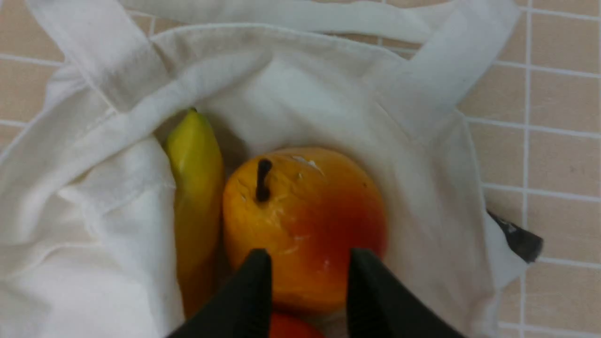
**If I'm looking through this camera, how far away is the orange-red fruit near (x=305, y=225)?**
approximately 16.0cm

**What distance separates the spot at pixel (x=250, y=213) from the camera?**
approximately 16.6cm

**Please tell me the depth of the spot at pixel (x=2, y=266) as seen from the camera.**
approximately 16.6cm

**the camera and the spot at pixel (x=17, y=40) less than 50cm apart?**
yep

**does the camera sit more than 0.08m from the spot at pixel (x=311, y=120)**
yep

